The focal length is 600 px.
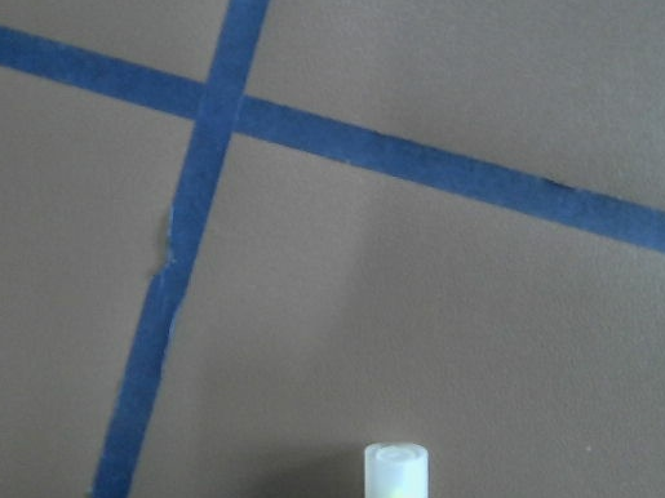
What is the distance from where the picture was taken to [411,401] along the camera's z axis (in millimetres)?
156

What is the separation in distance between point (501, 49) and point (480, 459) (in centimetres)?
10.7

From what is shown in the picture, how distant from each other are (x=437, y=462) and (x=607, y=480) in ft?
0.146

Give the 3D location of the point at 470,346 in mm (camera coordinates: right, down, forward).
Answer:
(36, 25, 155)

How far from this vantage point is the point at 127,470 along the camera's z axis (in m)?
0.160

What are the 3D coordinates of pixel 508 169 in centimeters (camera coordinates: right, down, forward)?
(4.5, -2.1, 15.4)

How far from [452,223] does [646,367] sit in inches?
2.45

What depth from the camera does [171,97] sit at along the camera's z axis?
0.157 m

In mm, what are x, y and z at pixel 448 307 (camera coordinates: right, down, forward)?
(30, 15, 155)

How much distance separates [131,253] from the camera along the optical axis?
0.159 m

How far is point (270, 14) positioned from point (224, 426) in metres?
0.109

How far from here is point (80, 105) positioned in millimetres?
159

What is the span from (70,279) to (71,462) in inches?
1.93

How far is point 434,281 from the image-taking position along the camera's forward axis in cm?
15.5

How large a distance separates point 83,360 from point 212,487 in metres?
0.048

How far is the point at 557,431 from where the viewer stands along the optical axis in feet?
0.506

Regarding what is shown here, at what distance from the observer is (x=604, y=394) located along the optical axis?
0.504 ft

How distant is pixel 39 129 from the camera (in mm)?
159
